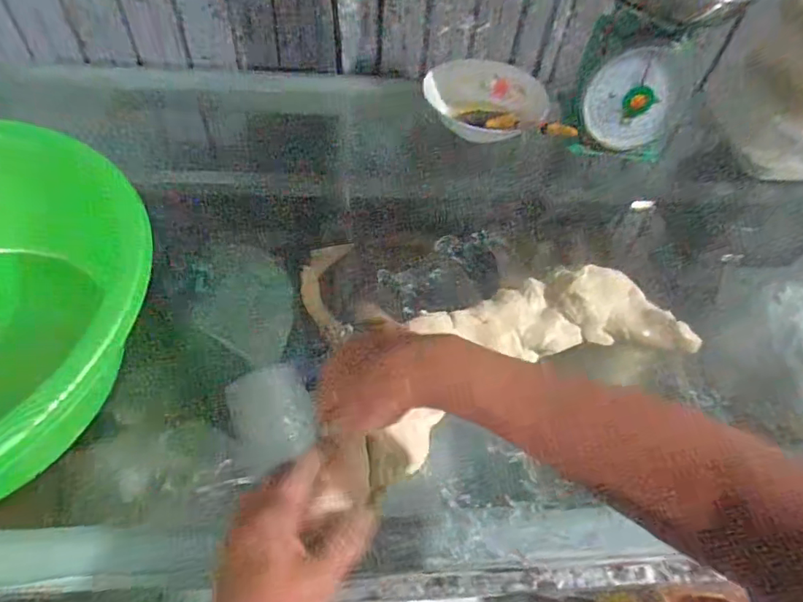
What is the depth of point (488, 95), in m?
0.681
